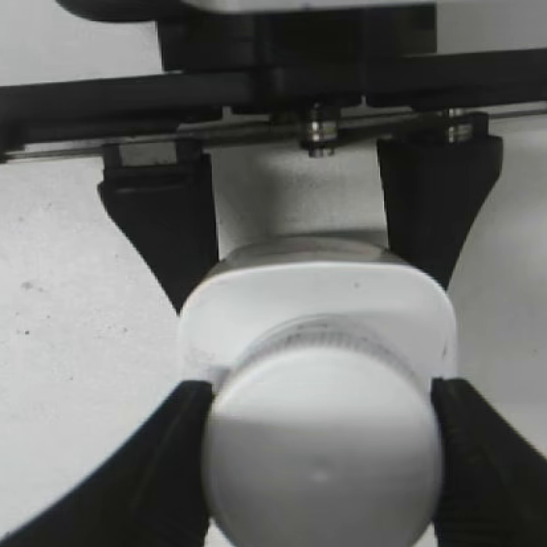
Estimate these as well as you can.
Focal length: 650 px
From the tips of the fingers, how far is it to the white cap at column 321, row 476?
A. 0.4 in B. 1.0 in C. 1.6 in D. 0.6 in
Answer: B
